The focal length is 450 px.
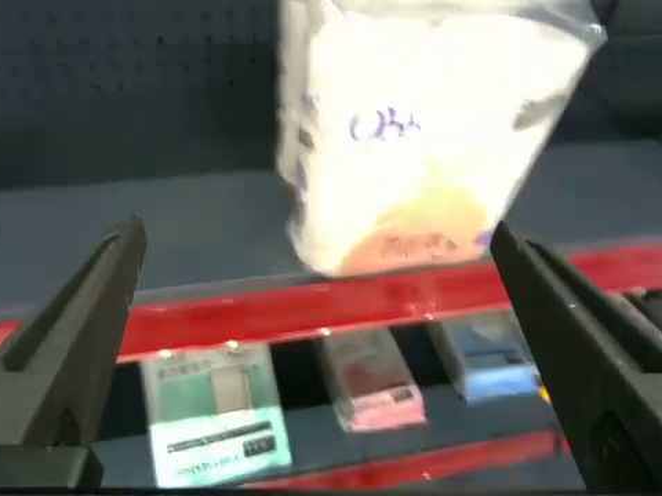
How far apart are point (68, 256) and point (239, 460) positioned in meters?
0.367

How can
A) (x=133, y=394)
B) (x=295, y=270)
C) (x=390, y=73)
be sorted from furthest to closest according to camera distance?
(x=133, y=394), (x=295, y=270), (x=390, y=73)

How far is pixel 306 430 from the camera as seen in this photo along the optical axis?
0.623 meters

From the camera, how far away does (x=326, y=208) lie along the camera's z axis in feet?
0.907

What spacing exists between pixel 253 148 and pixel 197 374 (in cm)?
30.3

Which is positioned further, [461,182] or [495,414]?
[495,414]

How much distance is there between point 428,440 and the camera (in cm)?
65.0

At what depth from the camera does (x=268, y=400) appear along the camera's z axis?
57.7 centimetres

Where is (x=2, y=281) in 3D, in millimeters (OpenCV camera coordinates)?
(-216, 22, 277)

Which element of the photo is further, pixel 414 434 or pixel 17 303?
pixel 414 434

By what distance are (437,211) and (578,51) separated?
0.111 metres

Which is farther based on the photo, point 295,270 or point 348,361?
point 348,361

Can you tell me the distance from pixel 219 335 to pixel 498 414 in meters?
0.543

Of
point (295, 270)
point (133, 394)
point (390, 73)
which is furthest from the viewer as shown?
point (133, 394)

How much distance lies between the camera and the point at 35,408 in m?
0.068

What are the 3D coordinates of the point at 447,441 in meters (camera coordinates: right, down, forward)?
(0.163, 0.275, 0.655)

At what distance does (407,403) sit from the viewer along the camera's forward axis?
0.643 m

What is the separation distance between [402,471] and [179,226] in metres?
0.484

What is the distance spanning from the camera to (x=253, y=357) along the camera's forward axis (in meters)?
0.586

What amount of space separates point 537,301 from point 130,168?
0.356 metres

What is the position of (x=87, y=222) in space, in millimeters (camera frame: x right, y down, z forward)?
(-185, -19, 327)

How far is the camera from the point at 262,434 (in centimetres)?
56.7

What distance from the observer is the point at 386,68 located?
0.737ft
